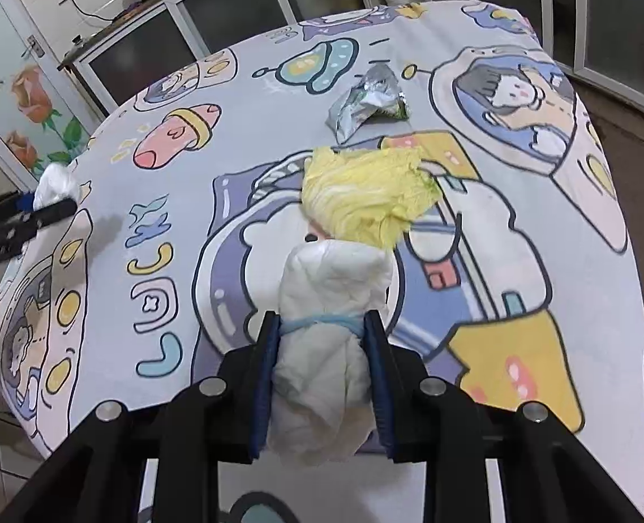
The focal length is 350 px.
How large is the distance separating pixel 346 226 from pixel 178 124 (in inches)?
14.97

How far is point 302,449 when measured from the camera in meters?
0.106

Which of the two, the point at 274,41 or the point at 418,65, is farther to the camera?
the point at 274,41

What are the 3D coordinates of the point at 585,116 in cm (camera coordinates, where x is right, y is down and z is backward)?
(29.1, -15.1, -27.5)

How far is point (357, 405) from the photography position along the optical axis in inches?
4.11

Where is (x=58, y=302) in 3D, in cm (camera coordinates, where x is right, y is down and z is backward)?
(-31.6, 5.7, -32.7)

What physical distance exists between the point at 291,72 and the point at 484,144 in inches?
12.32

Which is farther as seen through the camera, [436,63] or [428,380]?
[436,63]

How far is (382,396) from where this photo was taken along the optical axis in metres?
0.084

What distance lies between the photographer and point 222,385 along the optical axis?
8.2cm

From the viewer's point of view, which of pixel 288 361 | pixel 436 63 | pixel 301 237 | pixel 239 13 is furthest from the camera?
pixel 239 13

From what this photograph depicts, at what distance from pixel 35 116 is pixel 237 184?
2.034 m

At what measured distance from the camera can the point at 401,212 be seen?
236mm

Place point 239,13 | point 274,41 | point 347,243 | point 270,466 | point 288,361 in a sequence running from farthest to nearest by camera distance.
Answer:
point 239,13 → point 274,41 → point 270,466 → point 347,243 → point 288,361

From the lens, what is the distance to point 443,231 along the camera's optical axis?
23.0 centimetres

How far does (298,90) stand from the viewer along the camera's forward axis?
0.406m

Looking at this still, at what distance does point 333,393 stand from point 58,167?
287 mm

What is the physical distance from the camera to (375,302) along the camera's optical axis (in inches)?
5.03

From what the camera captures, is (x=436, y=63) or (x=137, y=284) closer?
(x=137, y=284)

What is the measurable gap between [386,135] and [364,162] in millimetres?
68

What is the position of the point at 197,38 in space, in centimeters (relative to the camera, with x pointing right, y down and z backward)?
(-53.6, -93.3, -118.5)

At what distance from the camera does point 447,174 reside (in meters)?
0.255

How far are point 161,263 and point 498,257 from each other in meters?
0.281
